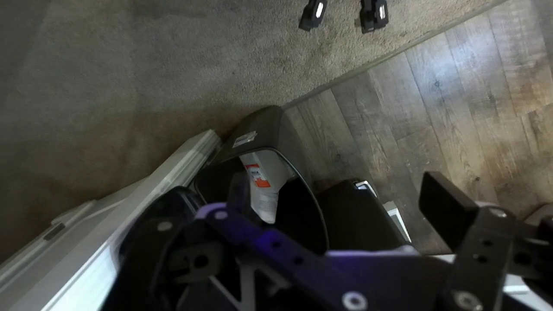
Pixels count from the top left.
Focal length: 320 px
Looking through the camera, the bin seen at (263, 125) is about ninety-five centimetres away.
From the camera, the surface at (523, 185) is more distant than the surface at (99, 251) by seventy-eight centimetres.
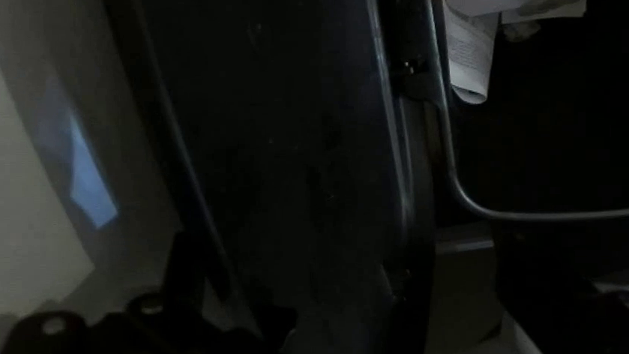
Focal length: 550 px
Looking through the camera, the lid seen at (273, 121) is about twenty-five centimetres away.
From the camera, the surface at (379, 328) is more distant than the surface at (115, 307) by twenty centimetres.
